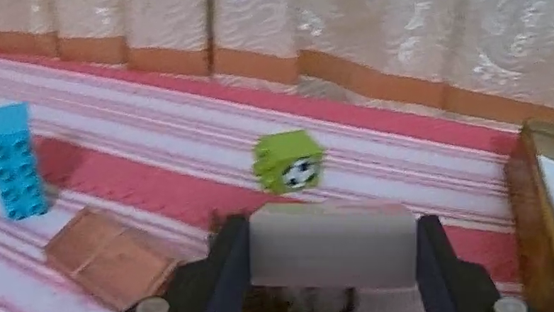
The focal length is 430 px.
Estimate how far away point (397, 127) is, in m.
0.42
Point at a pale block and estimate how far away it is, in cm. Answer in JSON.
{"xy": [331, 246], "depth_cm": 11.2}
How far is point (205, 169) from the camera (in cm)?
31.1
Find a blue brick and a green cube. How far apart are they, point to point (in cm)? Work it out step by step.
Blue brick: at (13, 162), depth ≈ 20.6 cm
Green cube: at (290, 162), depth ≈ 29.4 cm
Gap across the image ≈ 16.1 cm
Depth gap = 29.4 − 20.6 = 8.8 cm
Total distance = √(gap across the image² + depth gap²) = √(16.1² + 8.8²) = 18.3 cm
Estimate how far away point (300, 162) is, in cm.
29.7
